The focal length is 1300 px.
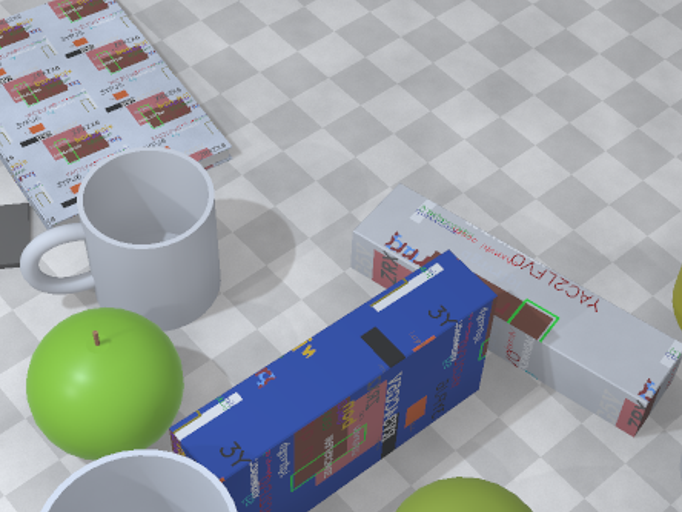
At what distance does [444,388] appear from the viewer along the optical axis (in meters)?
0.70

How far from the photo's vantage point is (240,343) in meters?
0.75

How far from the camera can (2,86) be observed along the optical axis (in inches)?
33.60

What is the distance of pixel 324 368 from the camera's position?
63.1cm

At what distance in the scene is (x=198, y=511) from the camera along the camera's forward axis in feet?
1.98

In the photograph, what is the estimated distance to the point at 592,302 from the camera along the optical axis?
728 mm

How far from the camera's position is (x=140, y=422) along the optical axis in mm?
657

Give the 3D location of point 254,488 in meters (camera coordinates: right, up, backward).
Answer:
(-0.041, -0.110, -0.619)

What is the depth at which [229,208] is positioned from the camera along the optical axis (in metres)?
0.81

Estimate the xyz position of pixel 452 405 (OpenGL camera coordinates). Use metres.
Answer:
(0.062, -0.083, -0.720)

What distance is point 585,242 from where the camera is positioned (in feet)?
2.63
